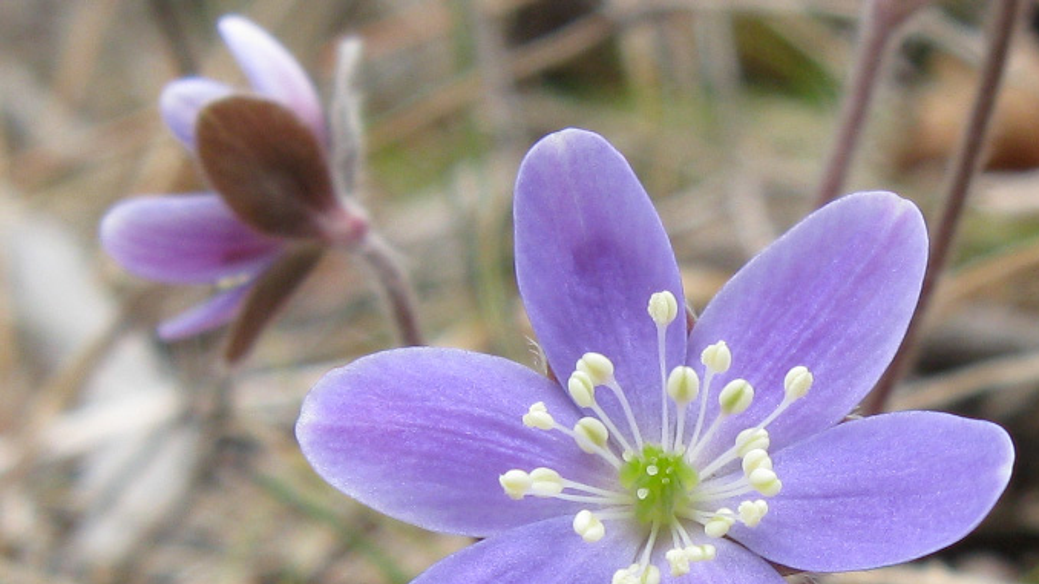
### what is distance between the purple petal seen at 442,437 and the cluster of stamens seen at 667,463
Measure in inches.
0.3 inches

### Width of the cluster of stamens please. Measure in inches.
0.5 inches

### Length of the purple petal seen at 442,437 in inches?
0.4 inches

